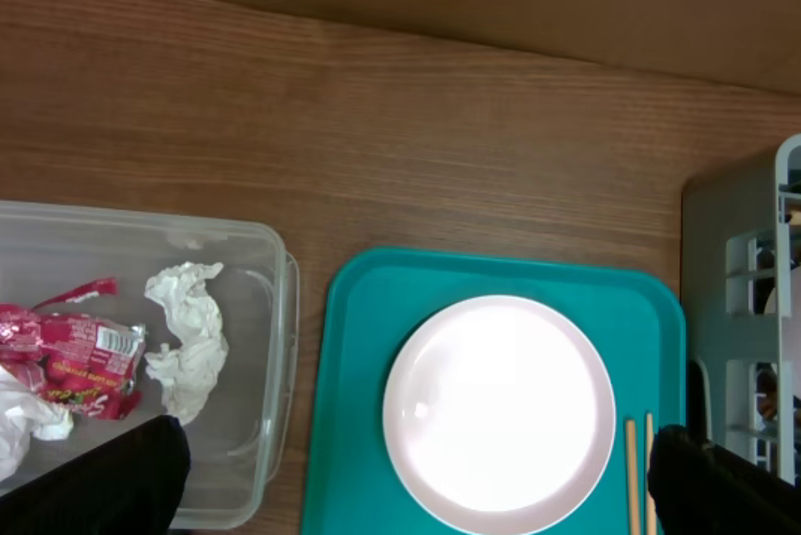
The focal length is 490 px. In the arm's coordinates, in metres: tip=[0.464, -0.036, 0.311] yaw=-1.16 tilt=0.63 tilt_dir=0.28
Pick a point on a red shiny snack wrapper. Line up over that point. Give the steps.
Red shiny snack wrapper: at (68, 352)
Where the gripper would land: (380, 374)
Gap right in the image: about -0.236 m
Gap up in the image: about 0.013 m
Image right, in the arm's axes = (cos(yaw), sin(yaw)) = (cos(-1.16), sin(-1.16)) = (0.399, -0.917)
Image up, in the arm's axes = (-sin(yaw), cos(yaw)) = (0.917, 0.399)
Move = gap right * image right + gap up * image up = -0.236 * (0.399, -0.917) + 0.013 * (0.917, 0.399) = (-0.082, 0.222) m
New position = tip + move = (0.464, -0.036) + (-0.082, 0.222) = (0.382, 0.186) m
Length of the move = sqrt((-0.082)^2 + 0.222^2) = 0.237 m
Lined up already (within 0.02 m)? 0.237 >= 0.02, so no
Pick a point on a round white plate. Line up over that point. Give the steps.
Round white plate: at (497, 402)
Where the gripper would land: (380, 374)
Gap right in the image: about 0.097 m
Gap up in the image: about -0.021 m
Image right, in the arm's axes = (cos(yaw), sin(yaw)) = (cos(-1.16), sin(-1.16)) = (0.399, -0.917)
Image up, in the arm's axes = (-sin(yaw), cos(yaw)) = (0.917, 0.399)
Move = gap right * image right + gap up * image up = 0.097 * (0.399, -0.917) + (-0.021) * (0.917, 0.399) = (0.019, -0.097) m
New position = tip + move = (0.464, -0.036) + (0.019, -0.097) = (0.483, -0.133) m
Length of the move = sqrt(0.019^2 + (-0.097)^2) = 0.099 m
Lined up already (within 0.02 m)? 0.099 >= 0.02, so no
